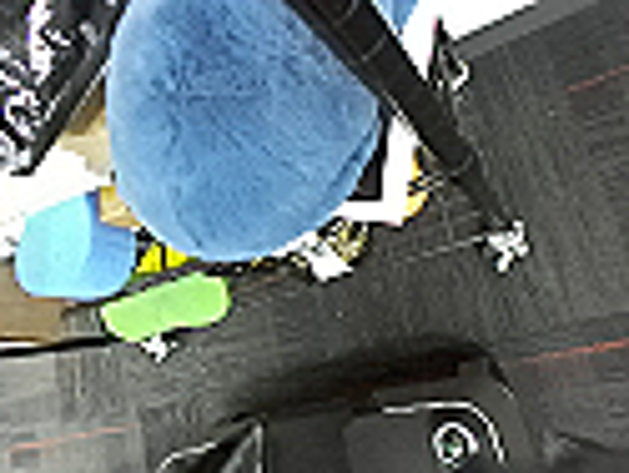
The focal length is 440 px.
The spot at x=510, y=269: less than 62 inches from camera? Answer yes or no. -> Yes
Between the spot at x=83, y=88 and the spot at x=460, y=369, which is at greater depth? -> spot at x=460, y=369
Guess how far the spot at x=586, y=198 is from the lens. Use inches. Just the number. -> 30.7
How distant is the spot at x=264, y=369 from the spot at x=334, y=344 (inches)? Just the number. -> 8.2
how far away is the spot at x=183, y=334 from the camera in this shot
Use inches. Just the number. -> 48.4
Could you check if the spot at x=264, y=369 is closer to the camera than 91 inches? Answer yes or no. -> Yes
